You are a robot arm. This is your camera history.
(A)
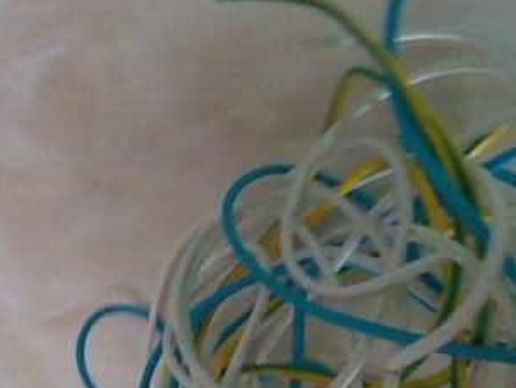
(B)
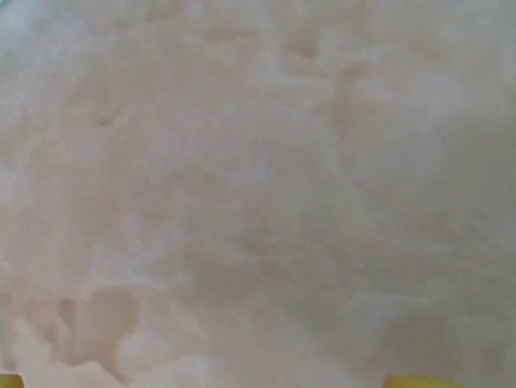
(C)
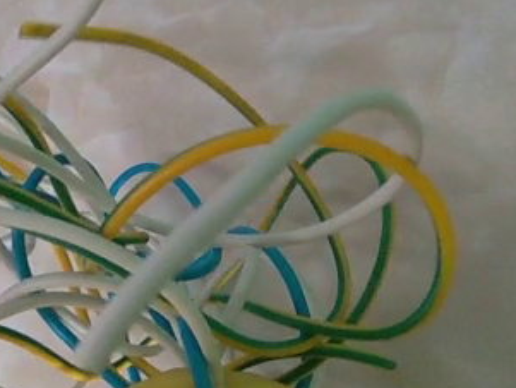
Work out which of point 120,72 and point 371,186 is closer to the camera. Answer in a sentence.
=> Out of point 120,72 and point 371,186, closest to the camera is point 371,186.
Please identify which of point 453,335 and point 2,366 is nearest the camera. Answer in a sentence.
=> In the depth comparison of point 453,335 and point 2,366, the closer one is point 453,335.
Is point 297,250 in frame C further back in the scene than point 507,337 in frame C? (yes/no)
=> yes
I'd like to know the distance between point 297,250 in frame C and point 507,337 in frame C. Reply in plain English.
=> Straight-line distance, point 297,250 in frame C to point 507,337 in frame C: 3.8 centimetres.
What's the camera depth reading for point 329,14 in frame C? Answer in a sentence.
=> Point 329,14 in frame C appears at a camera distance of 13.0 centimetres.
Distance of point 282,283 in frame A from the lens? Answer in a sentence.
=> The depth of point 282,283 in frame A is 11.8 centimetres.
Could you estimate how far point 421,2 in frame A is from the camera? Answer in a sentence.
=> The estimated depth of point 421,2 in frame A from the camera is 12.5 centimetres.
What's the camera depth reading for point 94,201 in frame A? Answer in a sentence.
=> The depth at point 94,201 in frame A is 15.9 centimetres.
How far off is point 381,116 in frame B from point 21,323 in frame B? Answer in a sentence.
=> distance from point 21,323 in frame B to point 381,116 in frame B is roughly 14.6 centimetres
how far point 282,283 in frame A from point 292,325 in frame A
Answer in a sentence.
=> The straight-line distance between point 282,283 in frame A and point 292,325 in frame A is 2.1 centimetres.
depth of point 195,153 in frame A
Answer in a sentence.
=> The estimated depth of point 195,153 in frame A from the camera is 14.7 centimetres.
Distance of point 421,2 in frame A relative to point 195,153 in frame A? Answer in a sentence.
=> The segment joining point 195,153 in frame A and point 421,2 in frame A has a length of 5.5 centimetres.
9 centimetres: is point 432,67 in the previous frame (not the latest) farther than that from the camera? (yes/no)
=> yes
